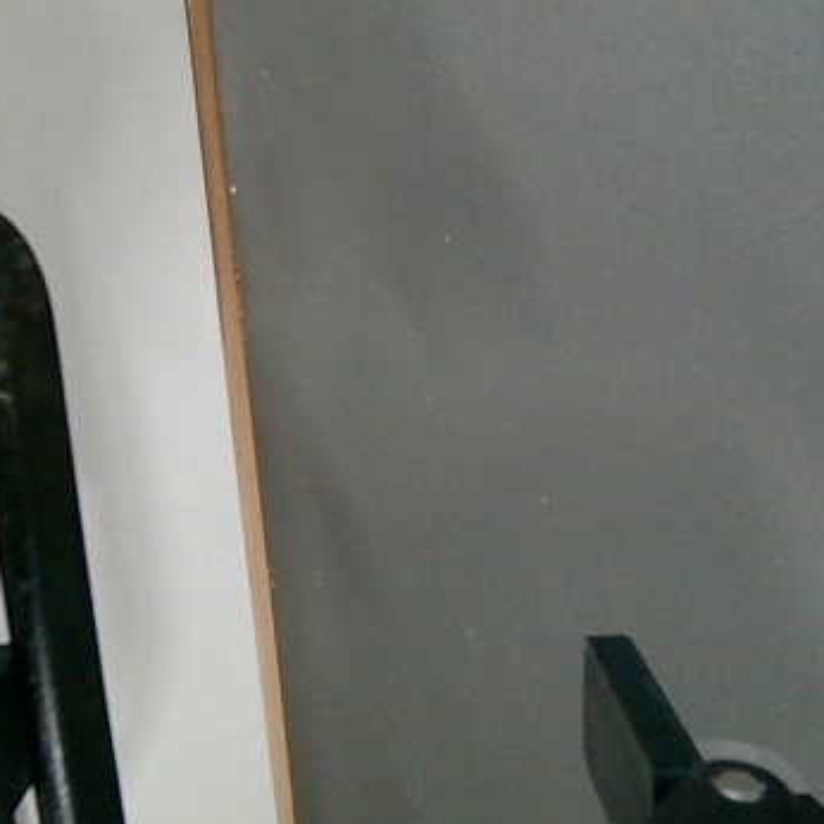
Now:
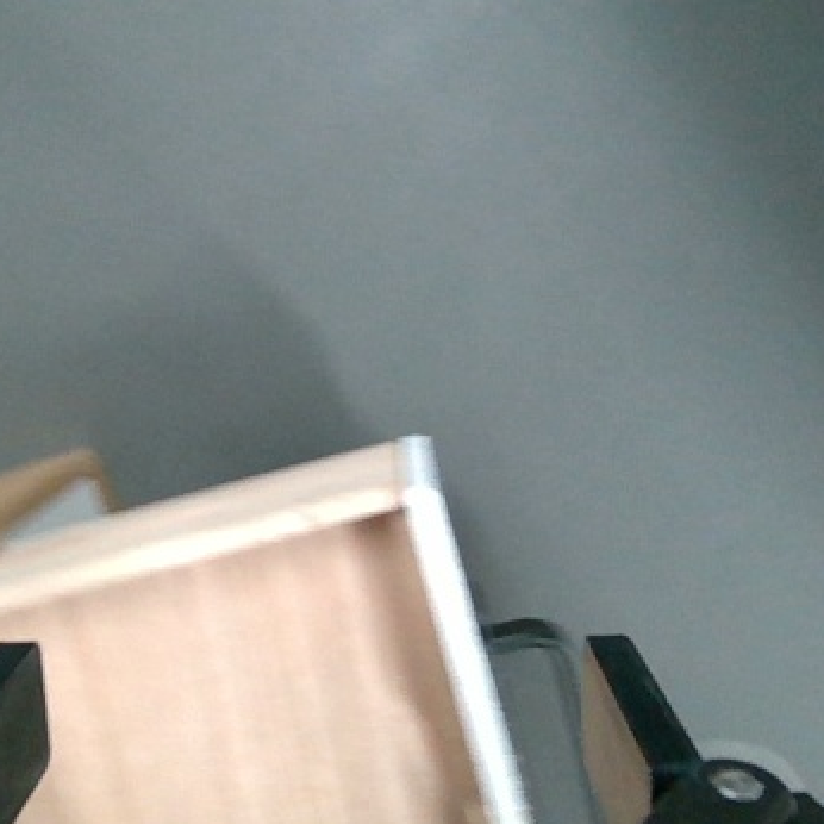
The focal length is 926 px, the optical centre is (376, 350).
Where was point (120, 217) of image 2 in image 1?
out of view
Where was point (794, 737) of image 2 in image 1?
out of view
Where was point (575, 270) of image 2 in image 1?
out of view
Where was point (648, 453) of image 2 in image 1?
out of view
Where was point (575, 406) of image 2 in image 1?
out of view
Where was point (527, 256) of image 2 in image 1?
out of view
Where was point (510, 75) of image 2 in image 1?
out of view
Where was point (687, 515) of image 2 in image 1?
out of view
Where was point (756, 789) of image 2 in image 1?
on the gripper
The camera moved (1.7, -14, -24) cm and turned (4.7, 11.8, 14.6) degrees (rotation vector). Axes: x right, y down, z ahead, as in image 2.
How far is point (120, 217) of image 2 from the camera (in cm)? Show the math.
Same point in image 1: out of view, so can't triangulate
Depth by eye ≈ 48.5 cm
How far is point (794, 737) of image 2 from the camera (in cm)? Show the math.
Same point in image 1: out of view, so can't triangulate
Depth by eye ≈ 49.4 cm
